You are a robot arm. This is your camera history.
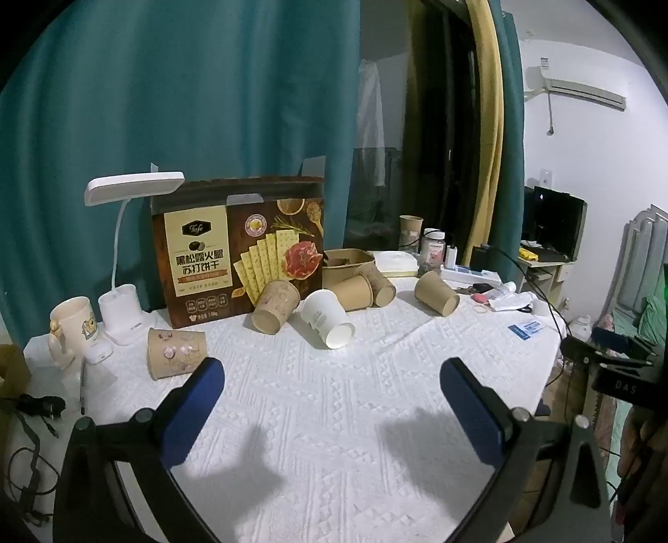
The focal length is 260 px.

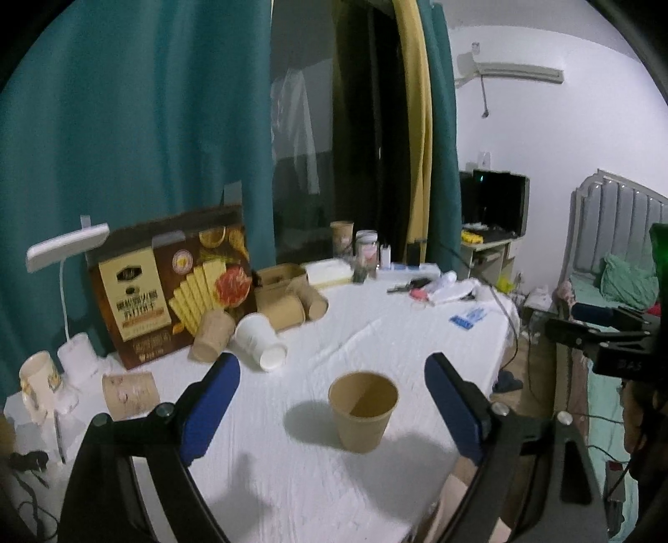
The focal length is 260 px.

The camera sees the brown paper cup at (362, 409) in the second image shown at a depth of 0.292 meters.
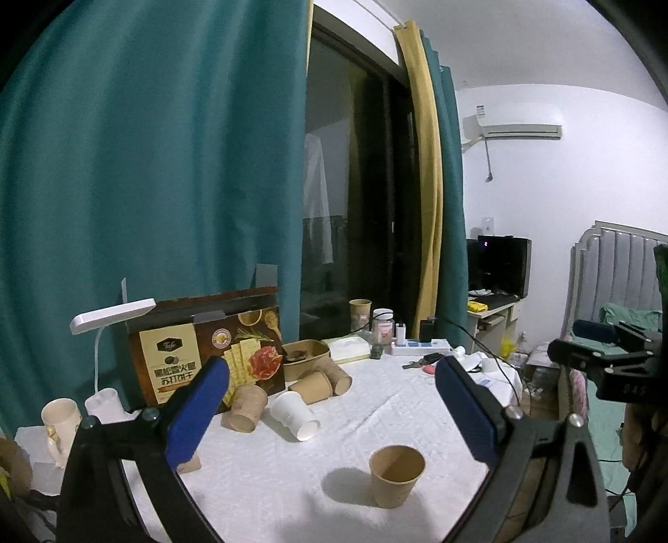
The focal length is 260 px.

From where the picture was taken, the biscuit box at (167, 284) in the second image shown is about 0.401 meters away.
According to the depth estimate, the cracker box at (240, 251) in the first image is 0.438 meters from the camera.
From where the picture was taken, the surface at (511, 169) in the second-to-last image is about 1.529 meters away.
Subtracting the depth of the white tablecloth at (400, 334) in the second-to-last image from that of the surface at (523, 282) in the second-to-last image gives 1.242 meters.
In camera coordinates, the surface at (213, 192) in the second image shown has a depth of 0.532 meters.
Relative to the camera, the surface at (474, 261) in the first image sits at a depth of 0.666 meters.
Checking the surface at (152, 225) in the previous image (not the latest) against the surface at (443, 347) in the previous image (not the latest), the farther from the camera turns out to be the surface at (443, 347) in the previous image (not the latest).
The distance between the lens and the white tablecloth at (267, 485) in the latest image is 0.298 meters.
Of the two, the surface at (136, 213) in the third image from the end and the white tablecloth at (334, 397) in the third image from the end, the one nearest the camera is the white tablecloth at (334, 397) in the third image from the end.
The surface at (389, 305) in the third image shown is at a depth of 1.356 meters.
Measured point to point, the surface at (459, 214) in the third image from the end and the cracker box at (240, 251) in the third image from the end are 1.072 meters apart.
